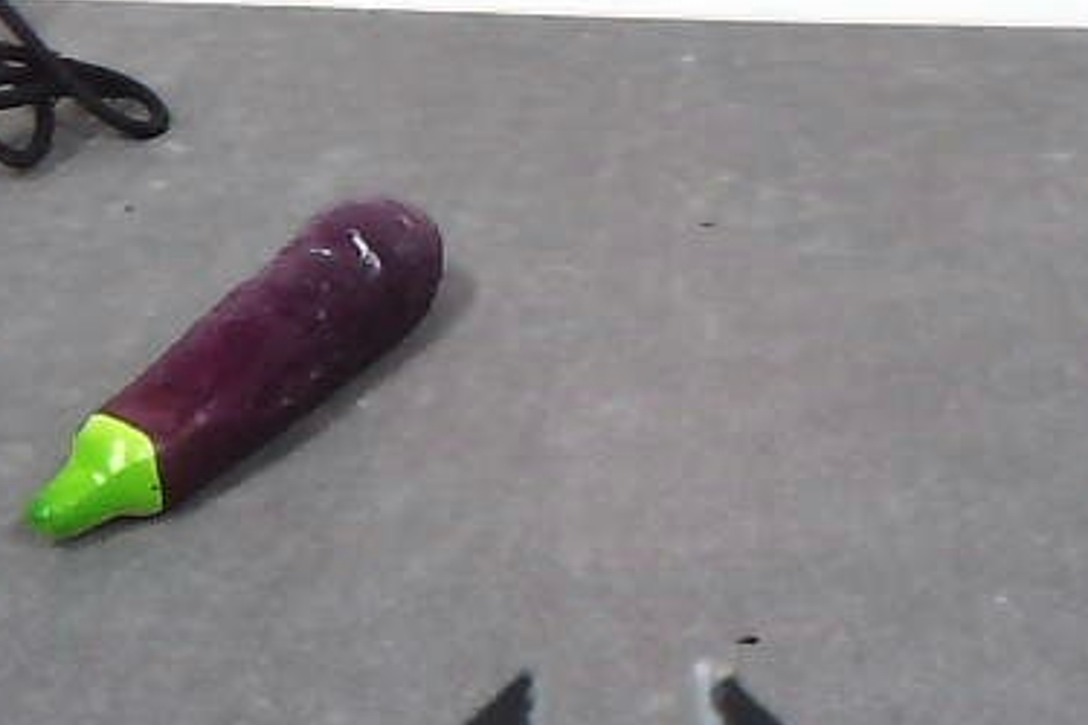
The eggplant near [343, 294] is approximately 3.7 cm in width.
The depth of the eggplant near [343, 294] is 38.5 cm.
